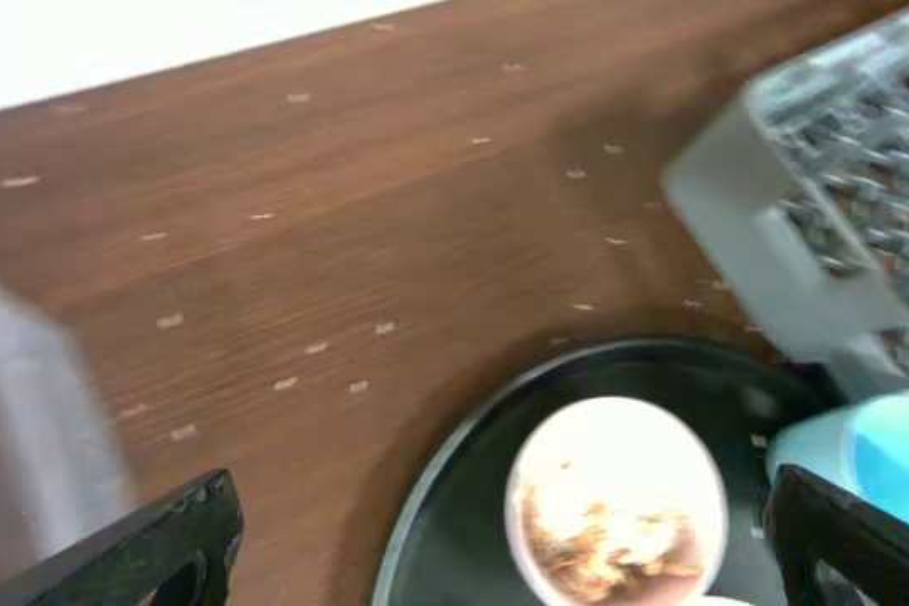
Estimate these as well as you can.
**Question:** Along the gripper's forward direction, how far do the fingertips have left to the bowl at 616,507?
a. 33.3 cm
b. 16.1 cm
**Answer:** b. 16.1 cm

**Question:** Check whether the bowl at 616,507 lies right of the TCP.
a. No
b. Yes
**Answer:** b. Yes

